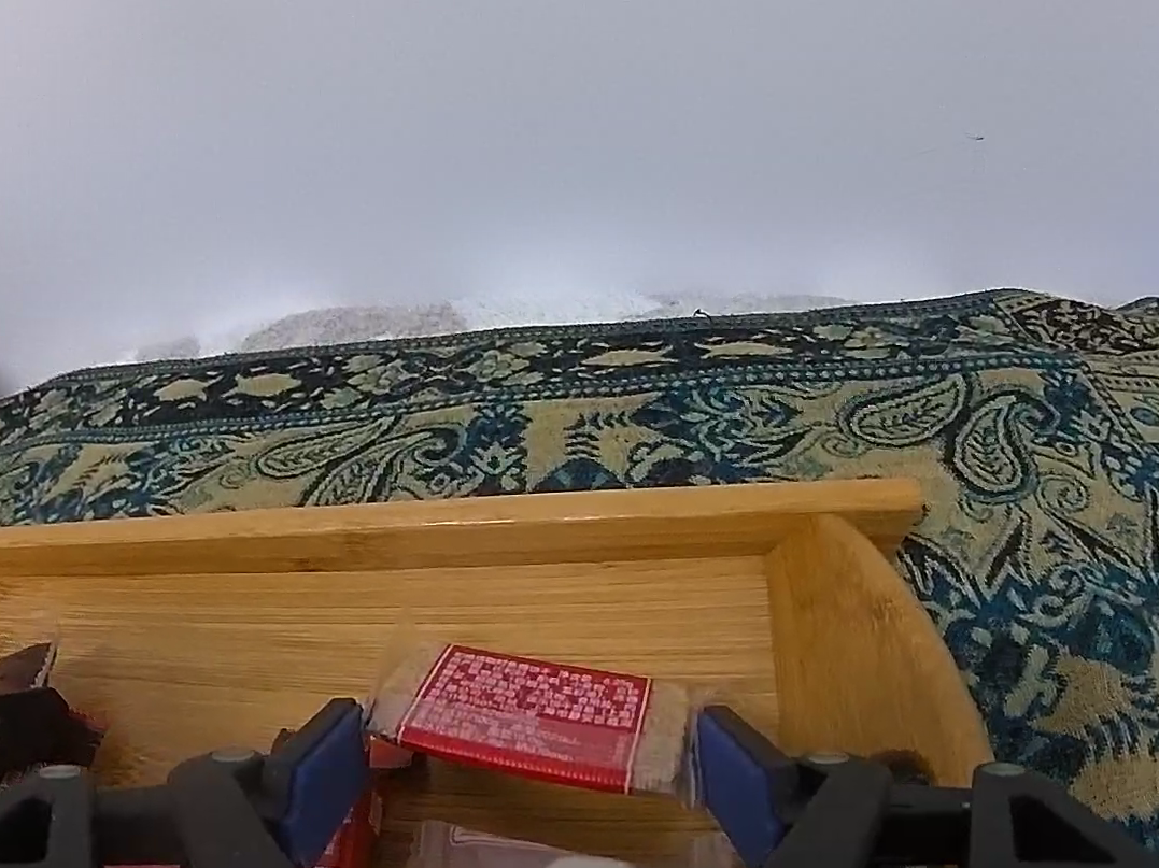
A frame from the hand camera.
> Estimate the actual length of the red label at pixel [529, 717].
The true length of the red label at pixel [529, 717], not its pixel size, is 4.5cm.
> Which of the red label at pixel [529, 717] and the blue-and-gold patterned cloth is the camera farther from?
Of the red label at pixel [529, 717] and the blue-and-gold patterned cloth, the more distant from the viewpoint is the blue-and-gold patterned cloth.
